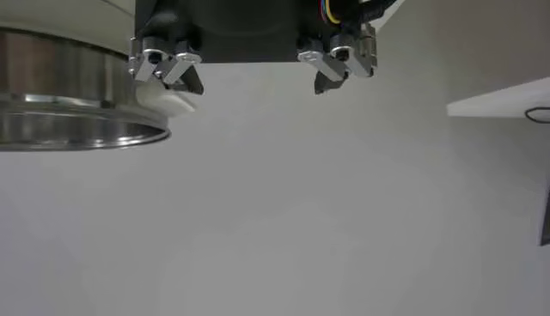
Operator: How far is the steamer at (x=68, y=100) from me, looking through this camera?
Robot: Maybe 24.5 centimetres.
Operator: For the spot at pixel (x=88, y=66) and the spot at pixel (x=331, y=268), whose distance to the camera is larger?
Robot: That would be the spot at pixel (x=331, y=268).
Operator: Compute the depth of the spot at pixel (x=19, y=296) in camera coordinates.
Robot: About 59.9 centimetres.
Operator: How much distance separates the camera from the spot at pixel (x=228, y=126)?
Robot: I'd say 67.0 centimetres.
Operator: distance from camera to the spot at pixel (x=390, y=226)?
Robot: About 67.7 centimetres from the camera.
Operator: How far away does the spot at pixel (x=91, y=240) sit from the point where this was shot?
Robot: The depth is 62.2 centimetres.
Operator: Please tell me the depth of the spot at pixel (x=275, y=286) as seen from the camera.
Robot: 64.2 centimetres, roughly.
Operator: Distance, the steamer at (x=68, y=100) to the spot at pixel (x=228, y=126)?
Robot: Somewhere around 43.1 centimetres.
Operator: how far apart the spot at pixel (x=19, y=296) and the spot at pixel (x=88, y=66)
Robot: Around 63.2 centimetres.
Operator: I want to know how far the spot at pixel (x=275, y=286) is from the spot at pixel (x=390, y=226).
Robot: Approximately 30.6 centimetres.
